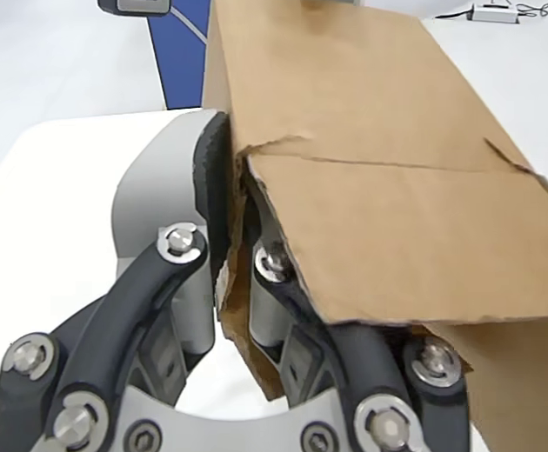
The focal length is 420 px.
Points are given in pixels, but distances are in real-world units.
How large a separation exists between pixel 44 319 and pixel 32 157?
311mm

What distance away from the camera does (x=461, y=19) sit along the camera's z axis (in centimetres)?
240.4

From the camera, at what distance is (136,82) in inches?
80.53

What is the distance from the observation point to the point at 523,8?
242.5 centimetres

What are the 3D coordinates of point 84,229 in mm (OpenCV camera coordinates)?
(-241, 6, 518)

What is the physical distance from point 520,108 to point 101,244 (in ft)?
6.101

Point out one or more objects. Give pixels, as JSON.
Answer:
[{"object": "carton", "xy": [384, 136]}]

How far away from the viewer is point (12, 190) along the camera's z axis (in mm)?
569

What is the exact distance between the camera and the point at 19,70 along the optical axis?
2.191m

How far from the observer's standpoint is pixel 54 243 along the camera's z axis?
0.503m

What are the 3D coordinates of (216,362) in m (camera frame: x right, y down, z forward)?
(-0.054, 0.125, 0.408)

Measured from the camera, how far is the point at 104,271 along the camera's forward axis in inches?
18.69

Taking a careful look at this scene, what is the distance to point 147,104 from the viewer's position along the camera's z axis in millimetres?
1902
